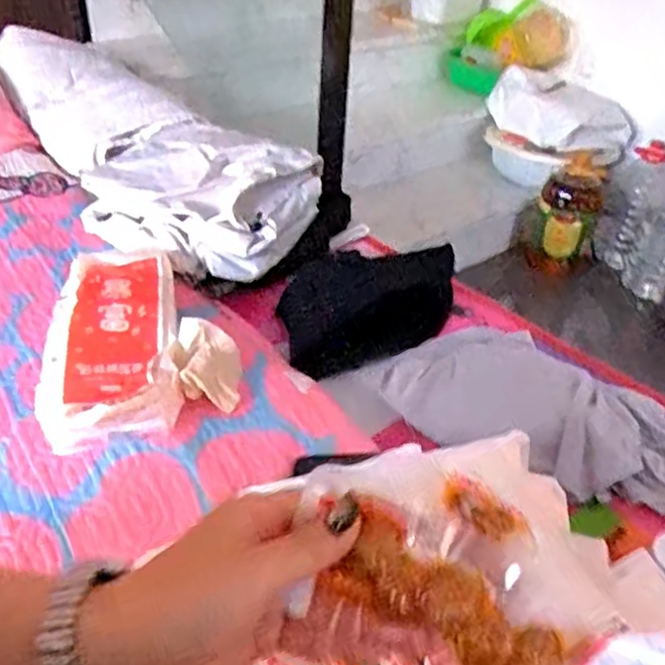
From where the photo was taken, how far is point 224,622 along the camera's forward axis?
0.275 meters

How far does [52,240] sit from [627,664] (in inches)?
34.56

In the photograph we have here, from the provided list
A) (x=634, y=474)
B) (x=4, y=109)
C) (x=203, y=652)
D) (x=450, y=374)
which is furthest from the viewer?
(x=4, y=109)

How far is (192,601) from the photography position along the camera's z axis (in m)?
0.275

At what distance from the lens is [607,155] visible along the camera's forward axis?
5.441 ft

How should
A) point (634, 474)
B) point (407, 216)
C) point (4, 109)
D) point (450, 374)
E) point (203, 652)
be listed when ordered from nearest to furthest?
point (203, 652)
point (634, 474)
point (450, 374)
point (4, 109)
point (407, 216)

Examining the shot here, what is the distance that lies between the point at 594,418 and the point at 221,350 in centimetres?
41.1

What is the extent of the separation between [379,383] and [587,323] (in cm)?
115.2

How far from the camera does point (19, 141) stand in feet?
3.693

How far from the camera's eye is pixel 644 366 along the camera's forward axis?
5.612 ft

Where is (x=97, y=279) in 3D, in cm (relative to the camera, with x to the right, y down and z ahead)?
(-27.2, -6.1, 78.7)

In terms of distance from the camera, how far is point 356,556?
0.928 ft

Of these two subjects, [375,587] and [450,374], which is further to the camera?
[450,374]

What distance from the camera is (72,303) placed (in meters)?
0.763

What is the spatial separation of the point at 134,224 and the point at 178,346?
11.28 inches

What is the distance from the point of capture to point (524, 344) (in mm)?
818

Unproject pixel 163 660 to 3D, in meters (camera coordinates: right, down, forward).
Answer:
(-0.067, 0.129, 0.268)

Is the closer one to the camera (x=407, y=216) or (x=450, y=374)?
(x=450, y=374)

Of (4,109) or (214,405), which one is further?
(4,109)

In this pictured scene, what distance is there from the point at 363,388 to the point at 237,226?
265mm

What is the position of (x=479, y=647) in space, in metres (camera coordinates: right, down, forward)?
(0.057, 0.123, 0.265)

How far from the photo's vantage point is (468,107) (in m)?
1.905

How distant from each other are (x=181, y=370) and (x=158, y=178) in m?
0.386
